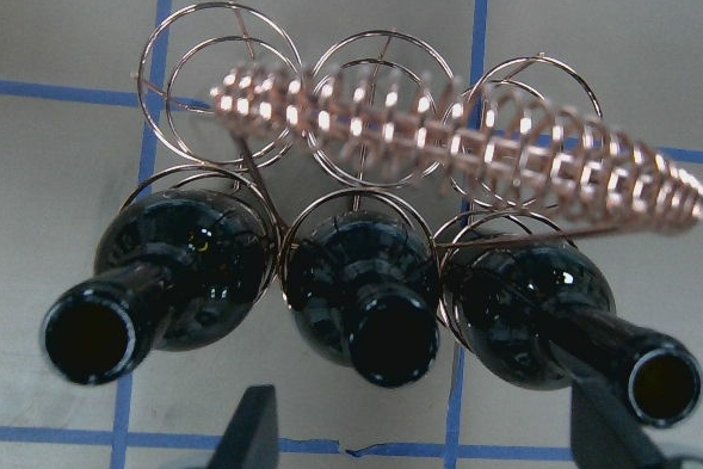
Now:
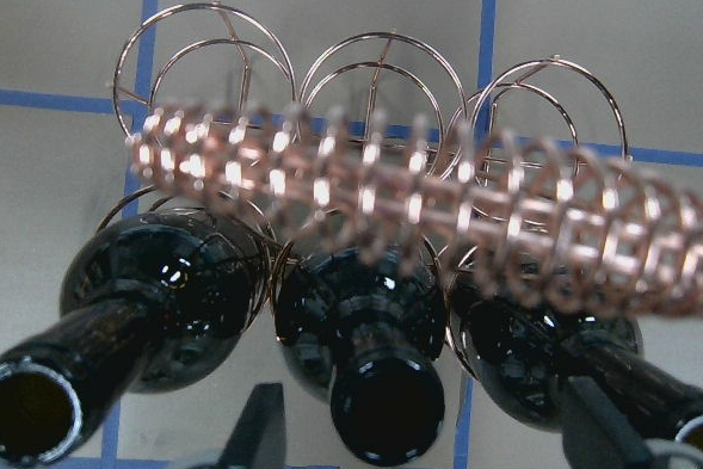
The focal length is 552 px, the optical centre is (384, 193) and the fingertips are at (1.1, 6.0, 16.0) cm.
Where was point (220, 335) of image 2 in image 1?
[236, 300]
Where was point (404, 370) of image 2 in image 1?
[405, 306]
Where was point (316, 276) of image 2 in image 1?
[323, 247]
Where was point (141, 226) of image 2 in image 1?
[164, 200]
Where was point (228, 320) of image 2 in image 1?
[244, 287]
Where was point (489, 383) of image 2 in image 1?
[480, 348]
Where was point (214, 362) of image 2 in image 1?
[229, 324]
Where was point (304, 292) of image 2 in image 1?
[313, 262]
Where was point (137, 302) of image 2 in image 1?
[164, 266]
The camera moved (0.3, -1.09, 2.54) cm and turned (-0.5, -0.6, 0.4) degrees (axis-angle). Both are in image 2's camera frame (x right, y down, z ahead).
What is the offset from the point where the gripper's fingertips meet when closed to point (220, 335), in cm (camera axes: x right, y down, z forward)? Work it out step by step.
Match in image 1: (236, 300)
Lens distortion: small
Without the rotation = (236, 300) rotated by (0.5, 0.6, -0.4) degrees = (243, 296)
Disparity in y = 296 − 335 = -39 px
Pixels from centre = 296 − 193 = 103 px
Depth = (focal length × move down − pixels from centre × move ahead) / disparity = (552 × (-1.09) − 103 × 2.54) / (-39) = (-601.68 − 261.62) / (-39) = -863.3 / (-39) = 22.1 cm
Right of the camera = (x − centre x) × depth / focal length = (220 − 384) × 22.1 / 552 = -6.6 cm
Down from the camera = (y − centre y) × depth / focal length = (335 − 193) × 22.1 / 552 = 5.7 cm
Offset = (right, down, depth) − fingertips = (-6.6, 5.7, 22.1) − (1.1, 6.0, 16.0) = (-7.7, -0.3, 6.1) cm
Would closing now pinch that exact spot? no
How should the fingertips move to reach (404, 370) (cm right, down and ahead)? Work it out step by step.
Match in image 1: (405, 306)
Lens distortion: small
Without the rotation = (405, 306) rotated by (0.5, 0.6, -0.4) degrees = (412, 301)
Disparity in y = 301 − 370 = -69 px
Pixels from centre = 301 − 193 = 108 px
Depth = (focal length × move down − pixels from centre × move ahead) / disparity = (552 × (-1.09) − 108 × 2.54) / (-69) = (-601.68 − 274.32) / (-69) = -876 / (-69) = 12.7 cm
Right of the camera = (x − centre x) × depth / focal length = (404 − 384) × 12.7 / 552 = 0.5 cm
Down from the camera = (y − centre y) × depth / focal length = (370 − 193) × 12.7 / 552 = 4.1 cm
Offset = (right, down, depth) − fingertips = (0.5, 4.1, 12.7) − (1.1, 6.0, 16.0) = (-0.6, -1.9, -3.3) cm
Would closing now pinch that exact spot? no
